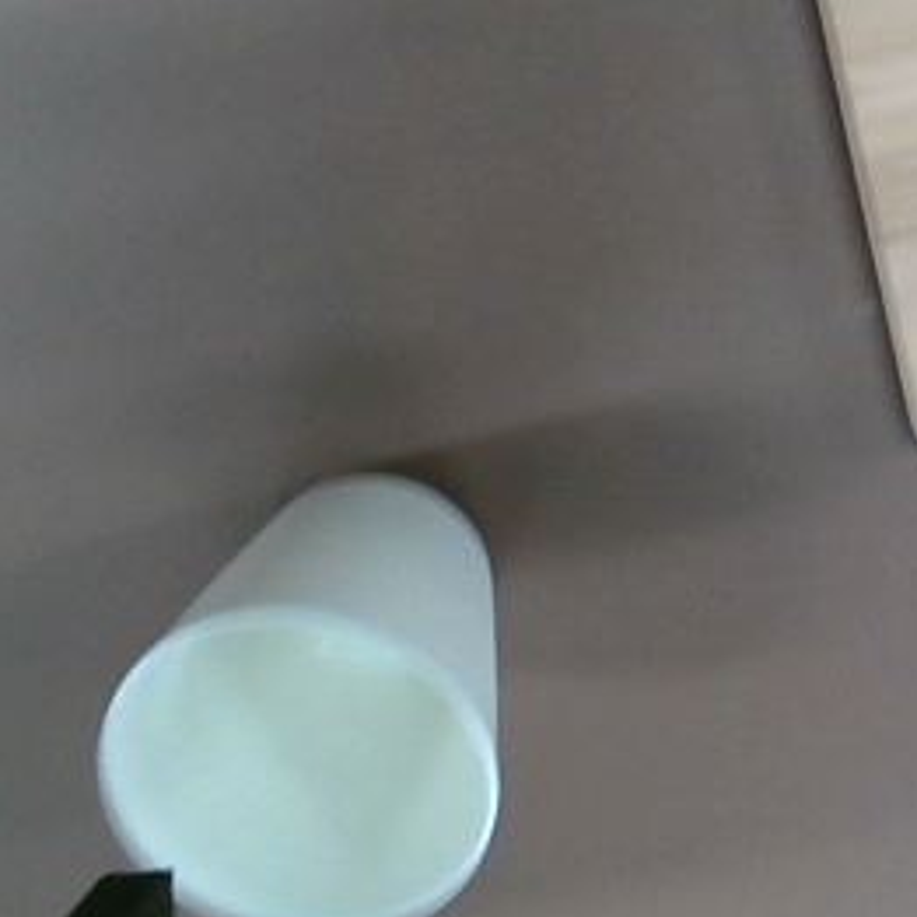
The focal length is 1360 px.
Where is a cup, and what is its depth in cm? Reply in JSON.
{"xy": [295, 754], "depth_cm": 30.8}
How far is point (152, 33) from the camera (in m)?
0.286
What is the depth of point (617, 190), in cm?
30.0
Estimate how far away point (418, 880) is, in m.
0.277
